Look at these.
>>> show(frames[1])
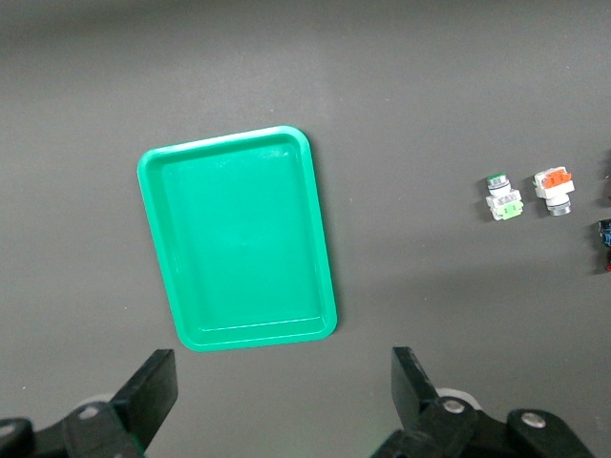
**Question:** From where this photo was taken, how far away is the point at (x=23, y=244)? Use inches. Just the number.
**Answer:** 24.7

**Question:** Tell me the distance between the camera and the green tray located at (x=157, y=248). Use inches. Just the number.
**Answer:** 22.8

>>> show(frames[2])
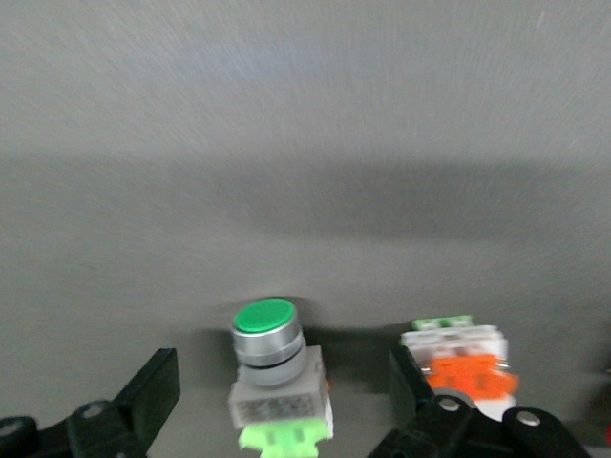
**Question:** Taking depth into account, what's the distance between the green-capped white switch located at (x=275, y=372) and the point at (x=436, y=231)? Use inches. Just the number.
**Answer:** 3.3

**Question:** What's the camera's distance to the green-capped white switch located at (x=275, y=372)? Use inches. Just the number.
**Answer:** 5.5

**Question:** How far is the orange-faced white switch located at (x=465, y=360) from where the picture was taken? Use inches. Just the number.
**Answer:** 5.3

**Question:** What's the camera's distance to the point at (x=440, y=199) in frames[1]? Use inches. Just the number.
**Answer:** 21.5

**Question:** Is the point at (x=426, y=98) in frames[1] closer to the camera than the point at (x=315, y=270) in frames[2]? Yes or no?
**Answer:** no

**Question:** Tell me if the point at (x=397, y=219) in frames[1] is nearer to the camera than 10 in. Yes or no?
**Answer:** no

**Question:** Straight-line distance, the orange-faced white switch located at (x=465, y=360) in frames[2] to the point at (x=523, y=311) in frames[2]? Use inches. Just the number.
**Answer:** 1.6

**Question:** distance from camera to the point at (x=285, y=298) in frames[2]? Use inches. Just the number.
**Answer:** 6.2

